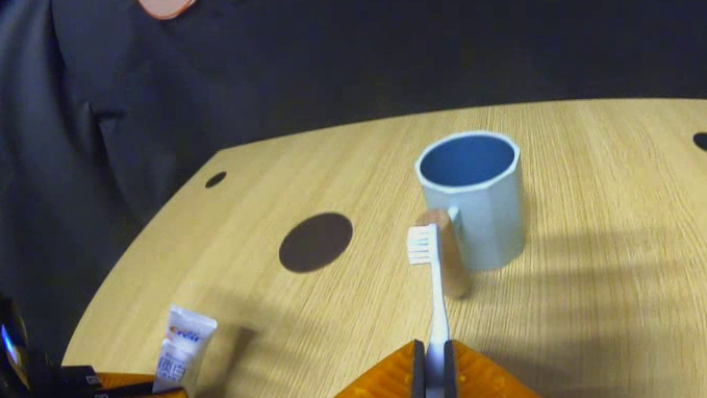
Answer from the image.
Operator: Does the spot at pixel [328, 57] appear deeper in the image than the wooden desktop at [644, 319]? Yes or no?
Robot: yes
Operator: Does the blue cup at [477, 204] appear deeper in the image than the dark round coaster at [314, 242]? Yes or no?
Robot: no
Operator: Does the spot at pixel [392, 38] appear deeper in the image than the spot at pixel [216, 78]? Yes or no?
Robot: no
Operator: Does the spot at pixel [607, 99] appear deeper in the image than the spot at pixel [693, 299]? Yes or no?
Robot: yes
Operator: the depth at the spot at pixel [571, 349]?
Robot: 169 millimetres
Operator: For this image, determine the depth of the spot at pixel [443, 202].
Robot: 228 millimetres
